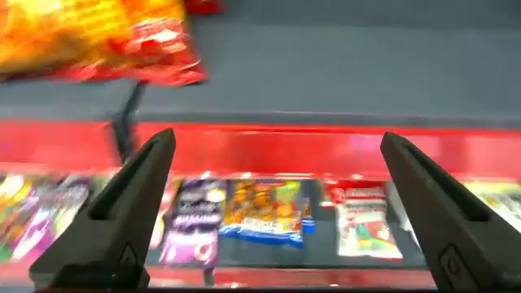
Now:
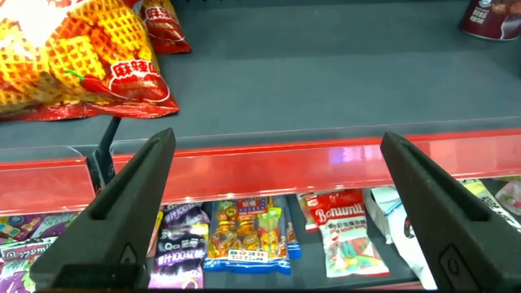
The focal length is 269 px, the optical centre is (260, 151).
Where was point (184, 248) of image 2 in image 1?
[201, 212]
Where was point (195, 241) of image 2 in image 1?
[212, 206]
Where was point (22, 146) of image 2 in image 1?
[46, 105]
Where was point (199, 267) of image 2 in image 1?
[214, 231]
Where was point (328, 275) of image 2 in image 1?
[339, 253]
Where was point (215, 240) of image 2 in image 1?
[231, 207]
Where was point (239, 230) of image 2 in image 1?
[256, 200]
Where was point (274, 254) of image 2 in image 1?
[288, 227]
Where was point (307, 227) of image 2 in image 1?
[324, 204]
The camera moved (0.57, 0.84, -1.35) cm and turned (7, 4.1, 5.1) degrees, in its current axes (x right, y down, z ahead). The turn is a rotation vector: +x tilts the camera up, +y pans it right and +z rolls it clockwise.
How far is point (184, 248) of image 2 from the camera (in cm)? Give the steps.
In image 1: (201, 212)
Lens distortion: small
Without the rotation = (201, 212) rotated by (-7, -4.1, -5.1) degrees = (185, 255)
Shift in y = 255 - 248 = 7 px, too small to triangulate
Estimated depth: about 53.3 cm
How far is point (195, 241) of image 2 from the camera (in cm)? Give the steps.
In image 1: (212, 206)
Lens distortion: small
Without the rotation = (212, 206) rotated by (-7, -4.1, -5.1) degrees = (197, 248)
Shift in y = 248 - 241 = 7 px, too small to triangulate
Estimated depth: about 54.0 cm
